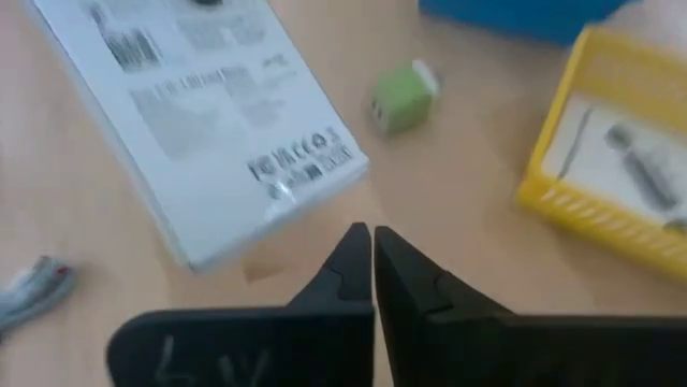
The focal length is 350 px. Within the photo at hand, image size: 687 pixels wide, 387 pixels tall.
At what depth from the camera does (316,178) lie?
14.3cm

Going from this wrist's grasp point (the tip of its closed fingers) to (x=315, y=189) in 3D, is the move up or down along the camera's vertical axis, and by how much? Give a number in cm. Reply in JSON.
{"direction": "up", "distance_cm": 2.0}

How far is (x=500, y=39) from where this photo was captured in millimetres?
284

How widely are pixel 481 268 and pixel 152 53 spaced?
0.20 m

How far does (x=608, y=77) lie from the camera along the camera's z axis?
221 millimetres

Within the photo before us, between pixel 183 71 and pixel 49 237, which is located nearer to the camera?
pixel 183 71

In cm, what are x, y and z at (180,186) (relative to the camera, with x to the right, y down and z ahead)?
(-5.6, -0.2, 12.2)

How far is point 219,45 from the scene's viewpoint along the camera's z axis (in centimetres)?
14.7

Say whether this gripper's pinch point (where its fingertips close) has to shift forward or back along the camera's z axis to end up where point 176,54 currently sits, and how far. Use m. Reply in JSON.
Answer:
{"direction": "forward", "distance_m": 0.027}

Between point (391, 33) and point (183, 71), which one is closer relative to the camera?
point (183, 71)

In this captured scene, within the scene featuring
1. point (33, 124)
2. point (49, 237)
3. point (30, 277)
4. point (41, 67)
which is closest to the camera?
point (30, 277)

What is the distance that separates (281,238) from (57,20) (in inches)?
5.80

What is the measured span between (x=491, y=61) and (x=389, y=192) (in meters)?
0.14

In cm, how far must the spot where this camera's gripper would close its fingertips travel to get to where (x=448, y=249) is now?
12.3

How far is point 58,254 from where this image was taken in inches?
8.68

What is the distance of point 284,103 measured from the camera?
5.92 inches

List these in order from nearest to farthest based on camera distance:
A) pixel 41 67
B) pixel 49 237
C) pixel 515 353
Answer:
1. pixel 515 353
2. pixel 49 237
3. pixel 41 67

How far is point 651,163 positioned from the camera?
217 mm

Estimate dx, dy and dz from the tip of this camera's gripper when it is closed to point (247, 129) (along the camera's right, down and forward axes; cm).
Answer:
(-4.8, -4.4, 3.0)

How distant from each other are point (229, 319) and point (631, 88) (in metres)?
0.28

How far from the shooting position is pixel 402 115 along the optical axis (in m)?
0.23

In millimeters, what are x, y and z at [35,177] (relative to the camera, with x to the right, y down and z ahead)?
(-213, -10, 242)

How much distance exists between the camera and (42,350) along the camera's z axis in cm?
19.8

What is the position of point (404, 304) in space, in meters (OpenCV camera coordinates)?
(0.013, 0.023, 0.073)

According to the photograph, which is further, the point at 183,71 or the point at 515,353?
the point at 183,71

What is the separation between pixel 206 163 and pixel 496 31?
26.3cm

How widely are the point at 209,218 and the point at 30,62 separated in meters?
0.29
